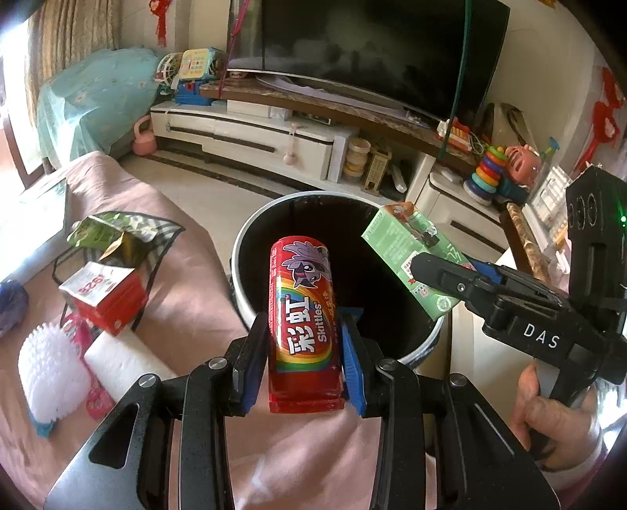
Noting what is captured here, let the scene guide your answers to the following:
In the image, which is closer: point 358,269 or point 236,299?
point 236,299

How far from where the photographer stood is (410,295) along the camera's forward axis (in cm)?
25.8

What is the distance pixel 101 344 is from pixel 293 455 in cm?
16.2

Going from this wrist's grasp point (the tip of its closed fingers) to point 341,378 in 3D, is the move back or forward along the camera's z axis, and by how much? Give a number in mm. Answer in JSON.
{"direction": "back", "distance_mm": 37}

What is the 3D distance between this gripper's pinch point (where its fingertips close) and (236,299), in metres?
0.081

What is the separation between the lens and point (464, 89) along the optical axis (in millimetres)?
611

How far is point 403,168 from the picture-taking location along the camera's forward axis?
1.071m

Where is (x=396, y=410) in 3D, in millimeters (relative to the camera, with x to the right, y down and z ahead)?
(27, 43, 54)

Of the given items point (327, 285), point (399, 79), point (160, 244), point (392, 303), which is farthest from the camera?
point (399, 79)

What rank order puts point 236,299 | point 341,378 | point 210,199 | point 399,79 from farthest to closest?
point 210,199
point 399,79
point 236,299
point 341,378

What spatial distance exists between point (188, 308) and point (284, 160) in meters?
0.939

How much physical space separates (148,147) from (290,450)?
1.679 m

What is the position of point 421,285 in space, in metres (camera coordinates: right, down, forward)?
(0.078, 0.018, 0.143)

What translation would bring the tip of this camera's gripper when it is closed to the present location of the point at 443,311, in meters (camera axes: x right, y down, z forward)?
(0.092, 0.000, 0.004)

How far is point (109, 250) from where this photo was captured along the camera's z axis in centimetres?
18.5

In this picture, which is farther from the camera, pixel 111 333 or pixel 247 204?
pixel 247 204

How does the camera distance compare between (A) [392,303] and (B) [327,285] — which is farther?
(A) [392,303]

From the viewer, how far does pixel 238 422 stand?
13.9 cm

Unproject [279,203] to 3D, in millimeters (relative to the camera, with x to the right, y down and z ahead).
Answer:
(-23, -57, 249)

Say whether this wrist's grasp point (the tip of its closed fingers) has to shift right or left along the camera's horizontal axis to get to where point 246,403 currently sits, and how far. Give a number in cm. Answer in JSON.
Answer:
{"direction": "left", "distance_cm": 1.8}

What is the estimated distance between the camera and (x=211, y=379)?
0.068m

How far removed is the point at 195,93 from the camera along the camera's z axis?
0.983 m

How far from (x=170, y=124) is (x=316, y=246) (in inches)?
57.09

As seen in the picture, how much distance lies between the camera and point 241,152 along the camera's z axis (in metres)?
1.060

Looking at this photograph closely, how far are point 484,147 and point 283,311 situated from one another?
1.047m

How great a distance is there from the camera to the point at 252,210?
100.7 centimetres

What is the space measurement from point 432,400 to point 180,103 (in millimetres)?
1550
